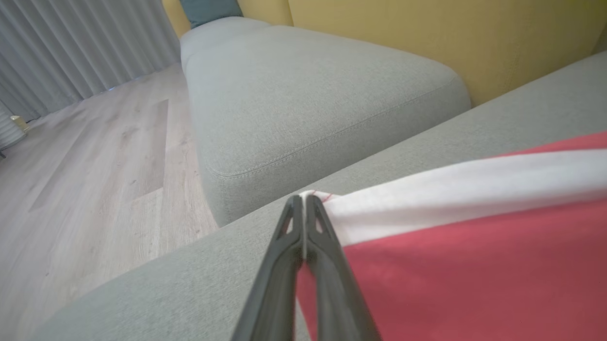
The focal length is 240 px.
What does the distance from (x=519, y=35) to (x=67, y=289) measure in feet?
4.243

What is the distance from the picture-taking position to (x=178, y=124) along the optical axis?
1451mm

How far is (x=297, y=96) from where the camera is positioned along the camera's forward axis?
0.465 metres

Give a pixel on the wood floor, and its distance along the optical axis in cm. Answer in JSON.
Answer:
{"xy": [90, 157], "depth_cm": 138.2}

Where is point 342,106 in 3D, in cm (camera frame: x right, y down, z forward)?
(6.9, -11.3, 42.5)

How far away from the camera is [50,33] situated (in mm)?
2296

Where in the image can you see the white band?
(453, 183)

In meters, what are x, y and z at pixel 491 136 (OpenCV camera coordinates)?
(0.204, -0.037, 0.254)

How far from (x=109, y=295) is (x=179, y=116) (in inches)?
60.18

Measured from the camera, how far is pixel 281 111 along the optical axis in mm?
441

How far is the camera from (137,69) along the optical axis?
2.768 meters

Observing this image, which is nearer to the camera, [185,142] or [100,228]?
[100,228]

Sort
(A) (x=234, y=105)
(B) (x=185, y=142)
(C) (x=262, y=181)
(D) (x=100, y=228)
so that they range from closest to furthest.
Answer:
(C) (x=262, y=181) < (A) (x=234, y=105) < (D) (x=100, y=228) < (B) (x=185, y=142)

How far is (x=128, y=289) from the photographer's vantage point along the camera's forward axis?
0.226 meters

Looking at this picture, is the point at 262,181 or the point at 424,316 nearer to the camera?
the point at 424,316

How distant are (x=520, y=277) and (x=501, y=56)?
1.573 feet

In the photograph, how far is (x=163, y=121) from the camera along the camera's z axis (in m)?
1.541

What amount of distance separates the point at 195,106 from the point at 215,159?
11.77 inches

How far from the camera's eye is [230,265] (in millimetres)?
210
